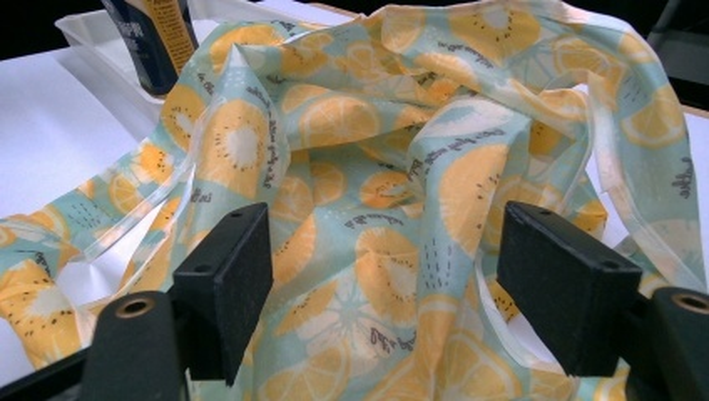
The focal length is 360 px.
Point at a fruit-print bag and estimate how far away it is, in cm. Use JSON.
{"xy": [392, 121], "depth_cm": 22.1}
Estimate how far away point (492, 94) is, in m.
0.169
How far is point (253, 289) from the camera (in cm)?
8.4
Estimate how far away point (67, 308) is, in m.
0.111
